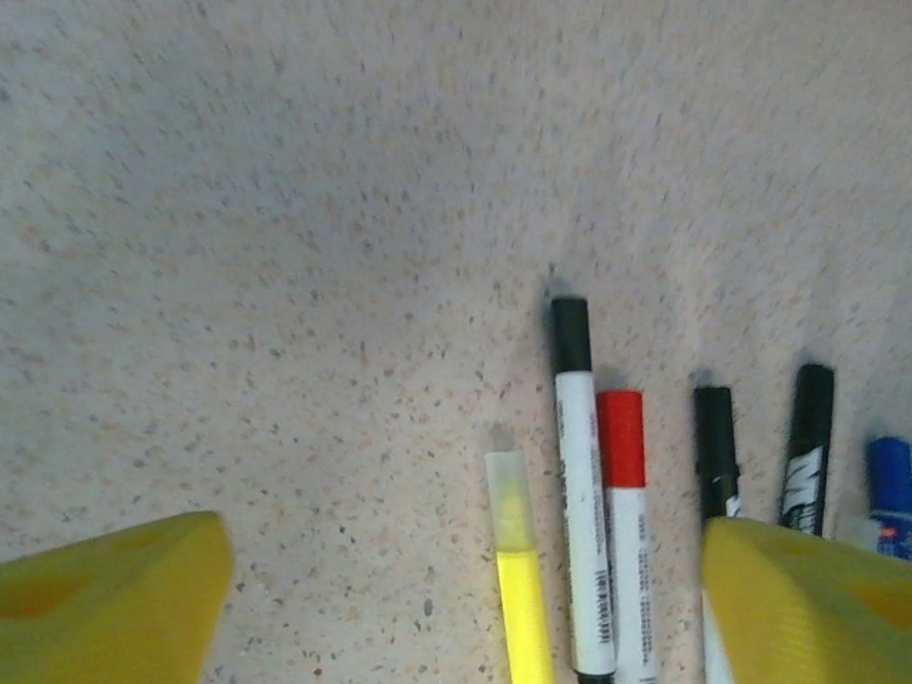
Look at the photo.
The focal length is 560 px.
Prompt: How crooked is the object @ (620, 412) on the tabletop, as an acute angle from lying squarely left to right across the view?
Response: About 90°

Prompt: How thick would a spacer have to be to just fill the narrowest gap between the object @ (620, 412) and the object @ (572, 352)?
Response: About 1.1 cm

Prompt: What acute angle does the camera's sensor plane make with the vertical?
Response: About 71°

